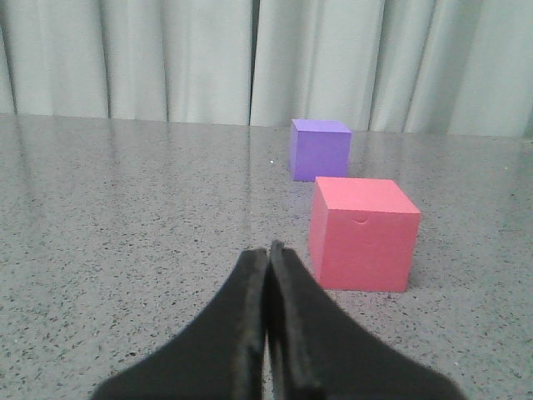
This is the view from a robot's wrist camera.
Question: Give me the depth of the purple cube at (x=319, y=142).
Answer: About 0.455 m.

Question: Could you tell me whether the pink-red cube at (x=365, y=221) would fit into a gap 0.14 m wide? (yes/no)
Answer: Yes

